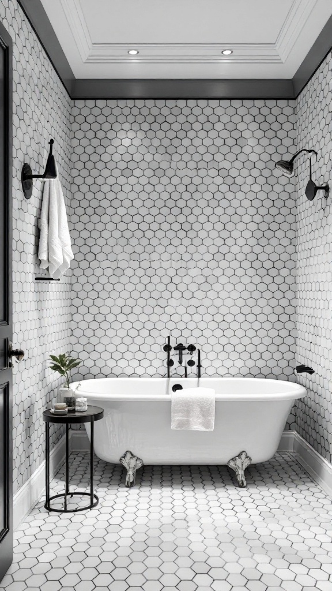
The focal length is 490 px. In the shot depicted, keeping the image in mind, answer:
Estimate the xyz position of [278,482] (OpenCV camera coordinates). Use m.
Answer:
(0.77, 1.28, 3.35)

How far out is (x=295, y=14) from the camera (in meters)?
3.11

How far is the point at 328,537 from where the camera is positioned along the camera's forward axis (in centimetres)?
255

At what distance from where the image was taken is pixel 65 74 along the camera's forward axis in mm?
3689

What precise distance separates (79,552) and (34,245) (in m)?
1.72

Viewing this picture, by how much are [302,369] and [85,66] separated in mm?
2799

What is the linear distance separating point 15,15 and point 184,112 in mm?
1734

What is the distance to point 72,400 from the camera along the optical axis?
3012 mm

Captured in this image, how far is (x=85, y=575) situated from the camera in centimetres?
219

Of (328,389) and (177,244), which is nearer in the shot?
(328,389)

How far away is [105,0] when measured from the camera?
302 centimetres

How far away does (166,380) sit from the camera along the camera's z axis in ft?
12.8

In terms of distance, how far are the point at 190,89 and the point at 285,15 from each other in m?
1.02

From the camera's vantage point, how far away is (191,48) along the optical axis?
140 inches

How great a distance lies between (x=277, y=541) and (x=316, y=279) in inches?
70.0

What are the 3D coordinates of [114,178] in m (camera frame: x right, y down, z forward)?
(-0.43, -0.97, 4.05)

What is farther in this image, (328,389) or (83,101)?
(83,101)

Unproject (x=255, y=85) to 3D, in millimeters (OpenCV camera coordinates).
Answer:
(728, -1718, 3998)

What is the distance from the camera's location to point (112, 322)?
4059mm

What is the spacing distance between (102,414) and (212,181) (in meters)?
2.13
